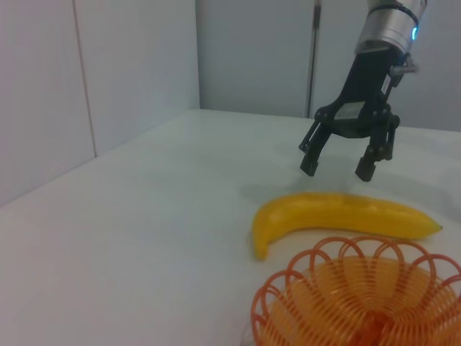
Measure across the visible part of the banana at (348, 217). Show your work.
Actual size ≈ 16.7 cm
Opposite edges: (252, 230), (414, 209)
Apparent size = √((414 - 252)² + (230 - 209)²) = 163 px
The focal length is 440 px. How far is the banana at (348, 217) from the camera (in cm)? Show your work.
Distance from the camera = focal length × actual size / apparent size = 440 × 16.7 / 163 = 45.1 cm
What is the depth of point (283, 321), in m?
0.302
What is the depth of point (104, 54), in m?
0.670
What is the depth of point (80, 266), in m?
0.416
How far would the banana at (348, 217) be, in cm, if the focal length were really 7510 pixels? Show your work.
Distance from the camera = focal length × actual size / apparent size = 7510 × 16.7 / 163 = 769.4 cm
